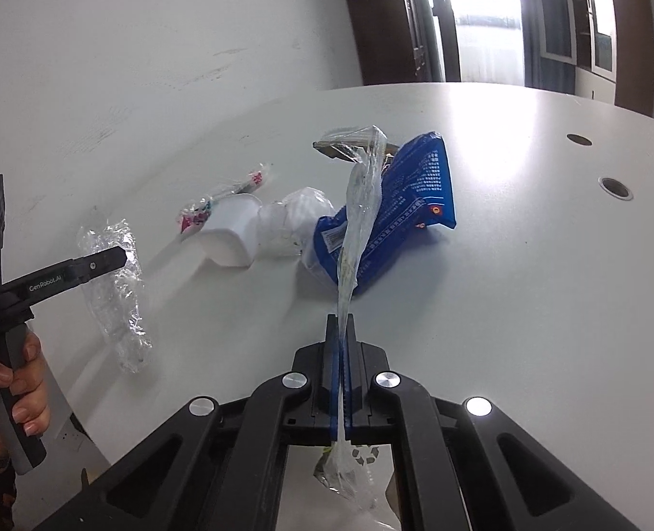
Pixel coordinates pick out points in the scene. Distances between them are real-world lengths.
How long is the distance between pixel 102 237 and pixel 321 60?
176.4cm

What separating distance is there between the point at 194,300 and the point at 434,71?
10.522 feet

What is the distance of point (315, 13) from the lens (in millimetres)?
1288

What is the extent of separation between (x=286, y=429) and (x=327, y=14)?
2.125 m

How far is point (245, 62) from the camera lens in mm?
970

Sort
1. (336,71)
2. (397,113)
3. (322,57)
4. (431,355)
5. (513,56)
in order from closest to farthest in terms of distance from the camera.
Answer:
1. (431,355)
2. (397,113)
3. (322,57)
4. (336,71)
5. (513,56)

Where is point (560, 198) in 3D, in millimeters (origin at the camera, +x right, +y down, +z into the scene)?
(295, -82, 279)

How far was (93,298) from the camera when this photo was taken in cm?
19.3

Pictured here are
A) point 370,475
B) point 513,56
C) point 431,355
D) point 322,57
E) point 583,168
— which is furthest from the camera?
point 513,56

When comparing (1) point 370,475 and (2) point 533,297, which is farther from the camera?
(2) point 533,297

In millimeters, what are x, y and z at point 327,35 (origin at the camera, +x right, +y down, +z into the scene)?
(-9, -1472, 1466)

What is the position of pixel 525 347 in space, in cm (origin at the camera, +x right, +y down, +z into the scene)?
(14.5, 6.3, 17.6)

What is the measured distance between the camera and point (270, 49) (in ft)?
3.520

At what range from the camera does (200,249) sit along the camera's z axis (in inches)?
14.44

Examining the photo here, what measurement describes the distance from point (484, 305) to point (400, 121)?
0.487 m

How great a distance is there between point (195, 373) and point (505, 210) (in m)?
0.359

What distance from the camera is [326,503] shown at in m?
0.137

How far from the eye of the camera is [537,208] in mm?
276

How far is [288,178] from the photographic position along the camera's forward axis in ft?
1.512

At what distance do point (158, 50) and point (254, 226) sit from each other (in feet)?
2.759

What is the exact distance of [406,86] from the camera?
0.818 metres

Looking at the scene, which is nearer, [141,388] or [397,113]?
[141,388]

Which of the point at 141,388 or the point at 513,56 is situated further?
the point at 513,56
